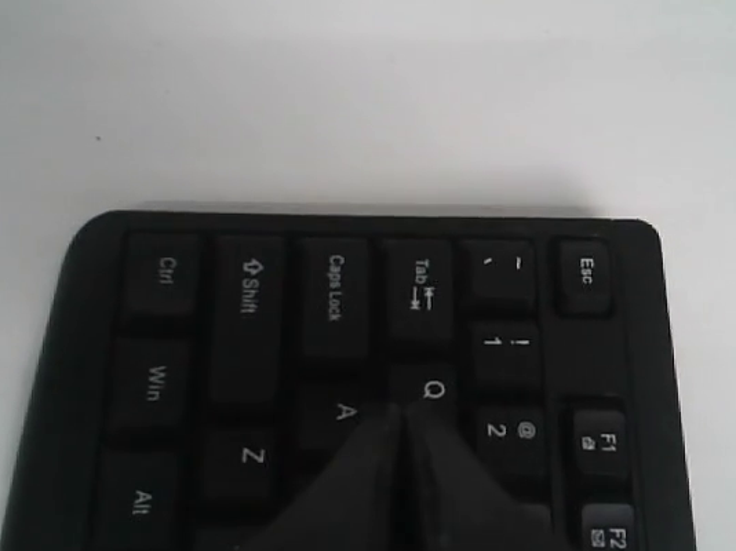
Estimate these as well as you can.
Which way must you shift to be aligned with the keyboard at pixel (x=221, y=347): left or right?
left
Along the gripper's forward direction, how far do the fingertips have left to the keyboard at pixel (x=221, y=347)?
approximately 3.4 centimetres
